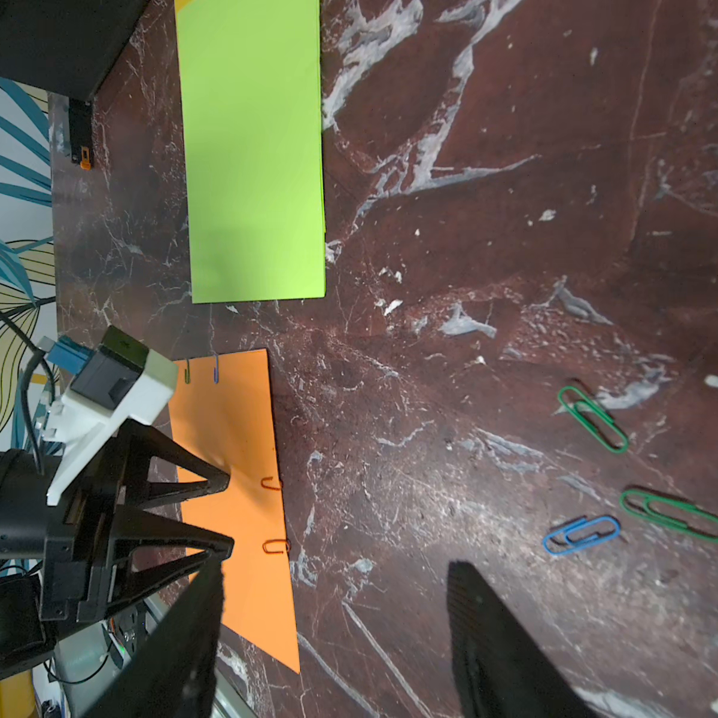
(1) If a grasp were aimed at the exact centre of this view, on which side of the blue paperclip at pixel (560, 537) would the gripper close, left or right?
Solution: left
(2) Between the blue paperclip at pixel (560, 537) and the image centre, which has the smaller pixel x-coordinate, the centre or the object?
Solution: the centre
